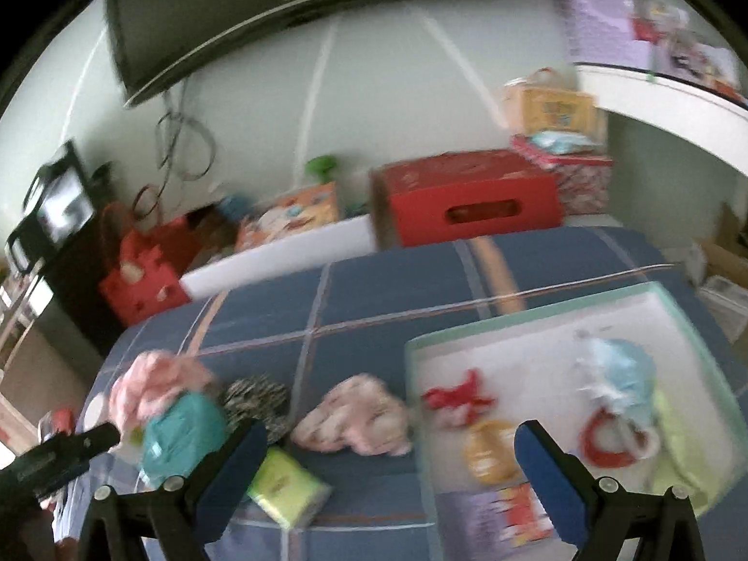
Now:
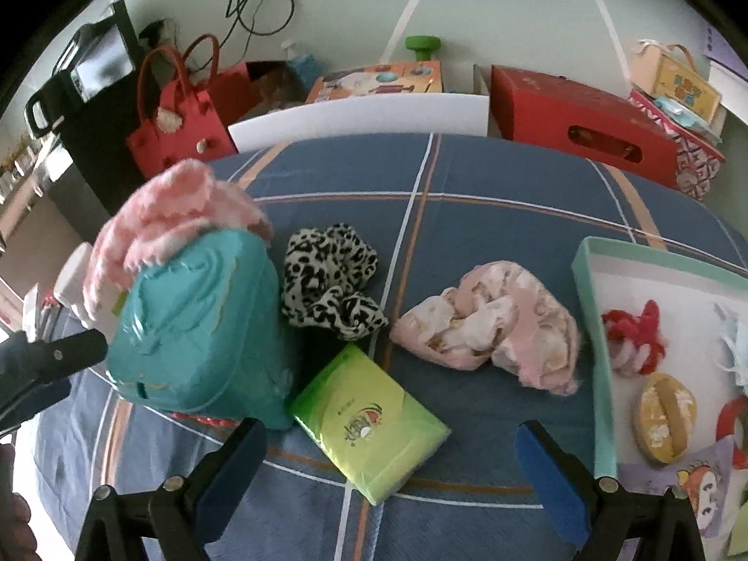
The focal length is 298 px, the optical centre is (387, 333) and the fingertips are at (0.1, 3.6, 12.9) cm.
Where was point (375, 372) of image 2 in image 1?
[285, 458]
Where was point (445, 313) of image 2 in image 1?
[317, 419]
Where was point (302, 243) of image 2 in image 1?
[235, 392]
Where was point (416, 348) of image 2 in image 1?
[302, 443]
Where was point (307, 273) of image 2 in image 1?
[238, 411]
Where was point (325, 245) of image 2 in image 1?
[249, 390]
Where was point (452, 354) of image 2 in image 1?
[324, 443]
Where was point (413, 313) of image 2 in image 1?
[303, 421]
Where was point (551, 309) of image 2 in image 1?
[383, 401]
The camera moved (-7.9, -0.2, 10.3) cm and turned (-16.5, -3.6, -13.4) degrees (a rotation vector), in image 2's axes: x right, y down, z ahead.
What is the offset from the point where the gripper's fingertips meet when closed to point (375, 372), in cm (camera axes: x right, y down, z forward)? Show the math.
Same point in image 1: (285, 458)
Lens distortion: too large to triangulate
Estimated depth ≈ 13.6 cm
Right of the camera = (x - centre x) × depth / focal length = (375 - 387) × 13.6 / 298 = -0.5 cm
Down from the camera = (y - centre y) × depth / focal length = (372 - 333) × 13.6 / 298 = 1.8 cm
From the fingertips = (right, down, depth) - fingertips = (-0.5, 1.8, 13.6) - (0.1, 3.6, 12.9) = (-0.6, -1.8, 0.7) cm
Between the fingers? maybe
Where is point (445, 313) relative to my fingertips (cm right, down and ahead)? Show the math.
Same point in image 1: (317, 419)
Lens distortion: small
Corrected for the turn = (317, 419) rotated by (16.5, 3.6, 13.4) degrees = (331, 316)
Shift in x = 331 - 445 = -114 px
Pixels from centre = 331 - 387 = -56 px
Depth = (focal length × move right - pixels from centre × move ahead) / shift = (298 × (-7.9) - (-56) × 10.3) / (-114) = (-2354.2 - (-576.8)) / (-114) = -1777.4 / (-114) = 15.6 cm
Right of the camera = (x - centre x) × depth / focal length = (445 - 387) × 15.6 / 298 = 3.0 cm
Down from the camera = (y - centre y) × depth / focal length = (313 - 333) × 15.6 / 298 = -1.0 cm
From the fingertips = (right, down, depth) - fingertips = (3.0, -1.0, 15.6) - (0.1, 3.6, 12.9) = (2.9, -4.6, 2.7) cm
Between the fingers? no
